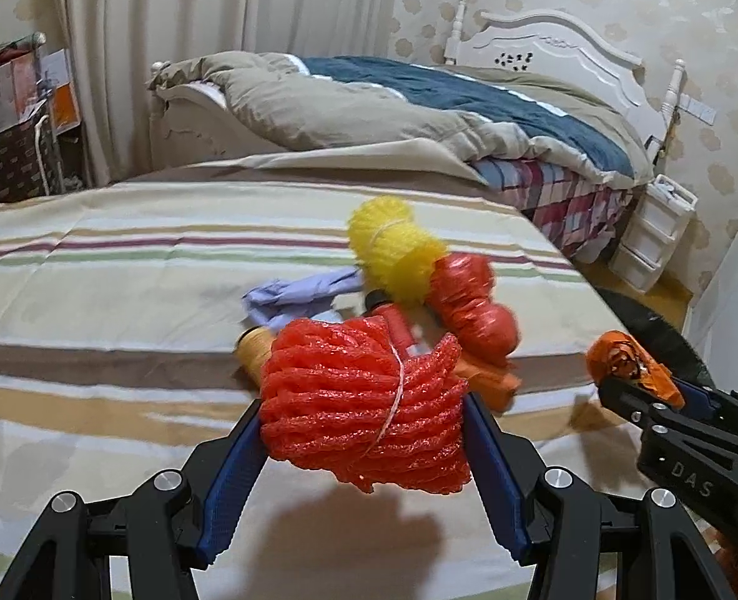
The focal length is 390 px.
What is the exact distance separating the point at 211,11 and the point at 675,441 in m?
2.137

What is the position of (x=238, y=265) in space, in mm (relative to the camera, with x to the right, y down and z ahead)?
(-96, -26, 271)

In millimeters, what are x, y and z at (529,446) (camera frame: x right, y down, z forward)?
(40, 36, 85)

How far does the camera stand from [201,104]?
2.981 feet

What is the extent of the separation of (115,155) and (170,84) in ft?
2.416

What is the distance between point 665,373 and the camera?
6.54 inches

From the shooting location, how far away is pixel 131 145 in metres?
1.525

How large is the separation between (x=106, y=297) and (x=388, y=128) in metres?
0.426

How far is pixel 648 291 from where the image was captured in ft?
5.419

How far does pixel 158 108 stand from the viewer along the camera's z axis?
1.306 m

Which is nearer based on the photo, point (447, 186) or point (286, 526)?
point (286, 526)

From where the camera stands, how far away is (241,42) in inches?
60.88

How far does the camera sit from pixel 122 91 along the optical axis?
1337 millimetres

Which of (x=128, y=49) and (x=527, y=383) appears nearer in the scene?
(x=527, y=383)

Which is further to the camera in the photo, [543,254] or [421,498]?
[543,254]

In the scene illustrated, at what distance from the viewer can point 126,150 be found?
152.5 centimetres

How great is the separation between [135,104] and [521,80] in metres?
2.046

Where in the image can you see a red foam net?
(363, 414)
